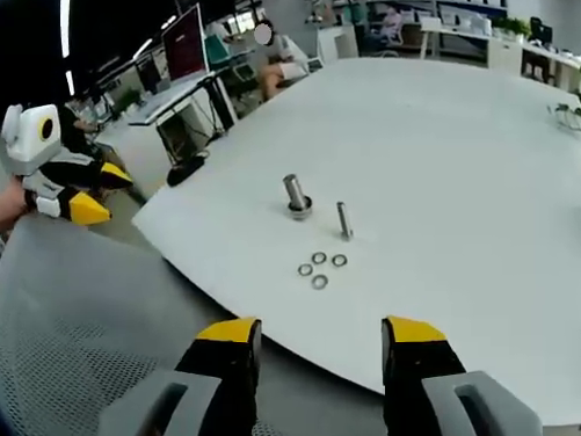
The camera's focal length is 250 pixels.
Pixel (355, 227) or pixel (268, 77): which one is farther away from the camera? pixel (268, 77)
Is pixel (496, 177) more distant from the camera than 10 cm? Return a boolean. true
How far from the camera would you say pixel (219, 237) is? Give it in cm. 38.7 cm
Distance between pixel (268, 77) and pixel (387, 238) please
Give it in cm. 247.1 cm
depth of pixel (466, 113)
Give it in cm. 43.8 cm
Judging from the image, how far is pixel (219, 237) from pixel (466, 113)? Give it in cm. 60.6 cm
